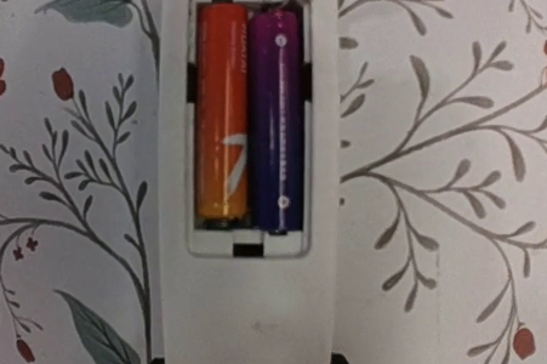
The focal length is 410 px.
Find the true width of the purple battery seen at [277, 143]. 1.0 centimeters
How long is the purple battery seen at [277, 143] from one end to the other? 4.3 centimeters
How long is the orange battery seen at [222, 22] in reality? 4.4 centimeters
